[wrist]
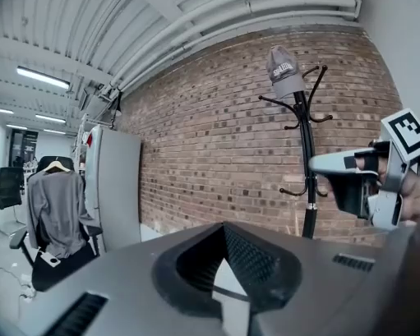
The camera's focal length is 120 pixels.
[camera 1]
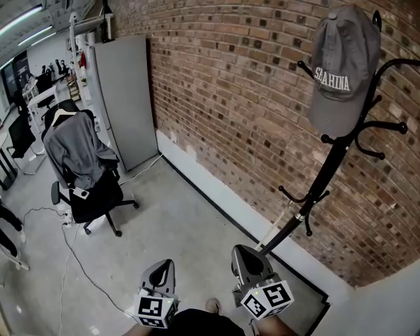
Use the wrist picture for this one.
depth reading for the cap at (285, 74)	355mm
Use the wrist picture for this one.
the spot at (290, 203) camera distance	720mm
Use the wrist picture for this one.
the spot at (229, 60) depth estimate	972mm
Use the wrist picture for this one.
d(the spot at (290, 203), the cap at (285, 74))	755mm
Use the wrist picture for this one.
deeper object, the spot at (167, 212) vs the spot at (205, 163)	the spot at (167, 212)
